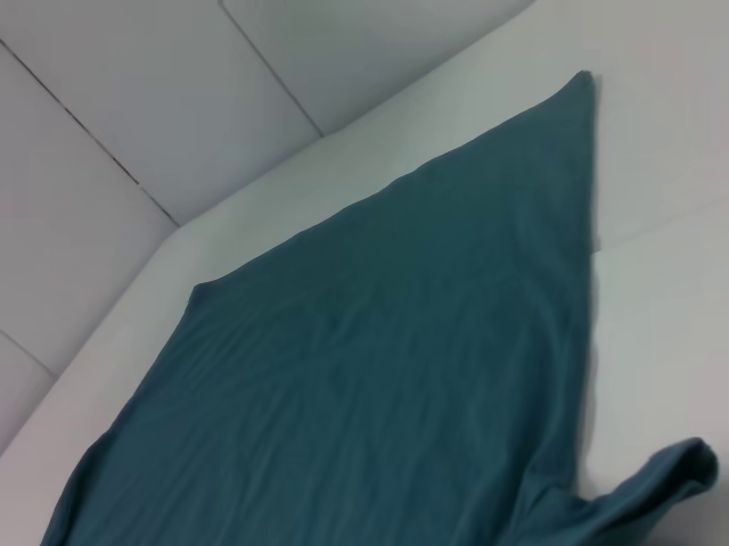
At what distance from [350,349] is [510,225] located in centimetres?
14.6

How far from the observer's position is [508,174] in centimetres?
54.8

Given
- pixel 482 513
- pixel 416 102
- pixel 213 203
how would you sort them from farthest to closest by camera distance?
pixel 213 203 > pixel 416 102 > pixel 482 513

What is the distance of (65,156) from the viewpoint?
111.6cm

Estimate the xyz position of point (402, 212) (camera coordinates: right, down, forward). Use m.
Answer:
(0.029, -0.059, 0.632)

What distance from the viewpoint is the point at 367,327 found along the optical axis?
512mm

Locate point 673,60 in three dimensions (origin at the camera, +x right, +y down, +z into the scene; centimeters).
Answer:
(22.6, -16.1, 52.1)

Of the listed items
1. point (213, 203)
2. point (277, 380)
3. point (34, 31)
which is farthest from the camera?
point (213, 203)

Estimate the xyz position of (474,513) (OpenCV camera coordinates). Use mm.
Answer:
(46, 105, 305)

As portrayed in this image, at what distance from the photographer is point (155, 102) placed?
108.0 centimetres

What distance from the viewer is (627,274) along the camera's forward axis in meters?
0.37

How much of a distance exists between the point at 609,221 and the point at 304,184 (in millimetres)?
571

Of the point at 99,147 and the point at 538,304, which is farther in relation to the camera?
the point at 99,147

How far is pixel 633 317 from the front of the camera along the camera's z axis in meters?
0.34

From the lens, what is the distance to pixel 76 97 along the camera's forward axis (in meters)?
1.10

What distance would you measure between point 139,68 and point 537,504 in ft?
3.12

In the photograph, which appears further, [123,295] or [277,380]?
[123,295]

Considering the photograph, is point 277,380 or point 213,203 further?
point 213,203

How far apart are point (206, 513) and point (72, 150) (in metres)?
0.85

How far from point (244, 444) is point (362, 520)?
0.17 m

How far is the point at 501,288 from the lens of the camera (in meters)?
0.43

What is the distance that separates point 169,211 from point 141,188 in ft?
0.20

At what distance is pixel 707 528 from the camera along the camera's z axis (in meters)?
0.24
